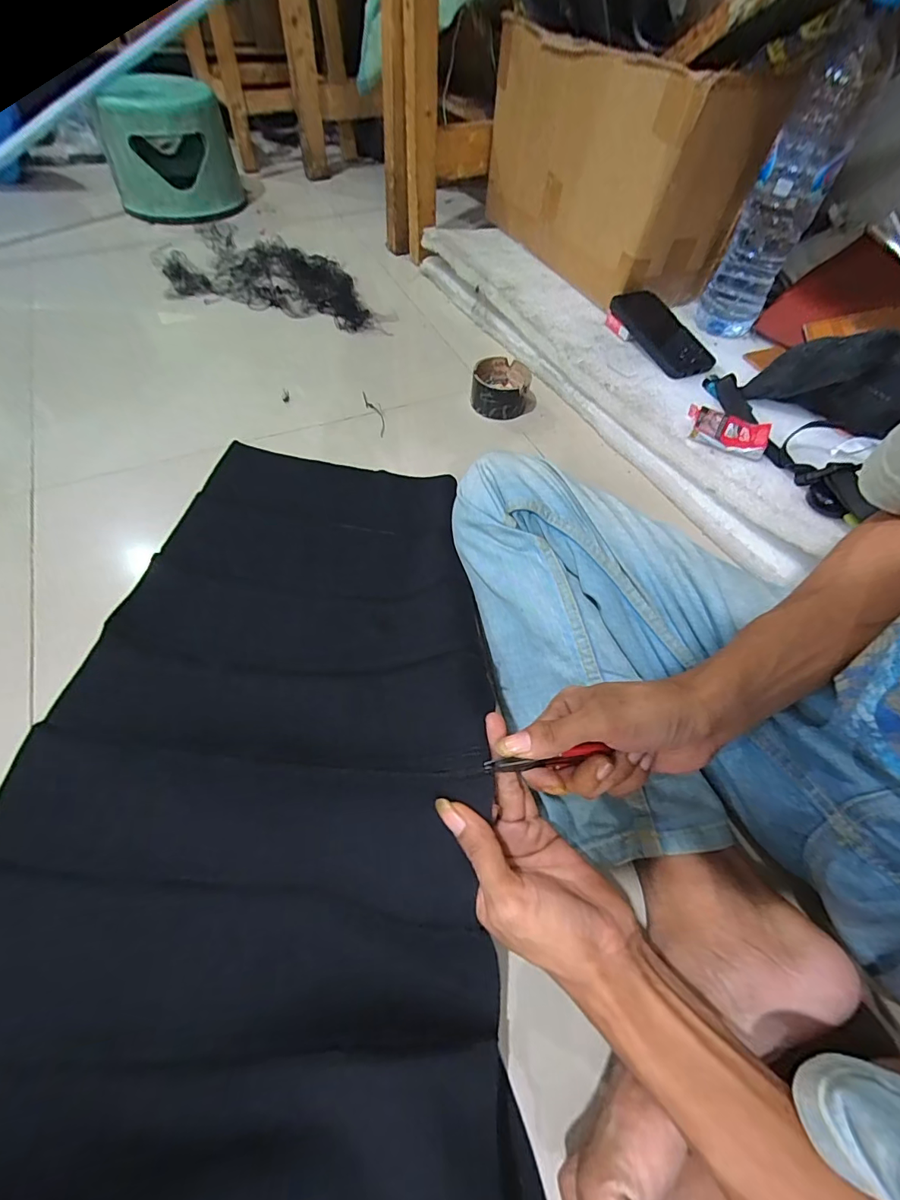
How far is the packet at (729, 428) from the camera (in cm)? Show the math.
Endpoints: (688, 418), (769, 440)
Real span ~ 10.2 cm
Span in pixels = sqrt((769 - 688)**2 + (440 - 418)**2) = 84 px
Focal length ~ 460 px
Distance from the camera = focal length * real span / span in pixels = 460 * 10.2 / 84 = 55.9 cm
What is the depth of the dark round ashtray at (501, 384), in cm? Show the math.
Endpoints: (501, 356), (501, 421)
Real span ~ 9.4 cm
Span in pixels = 421 - 356 = 65 px
Distance from the camera = focal length * real span / span in pixels = 460 * 9.4 / 65 = 66.5 cm
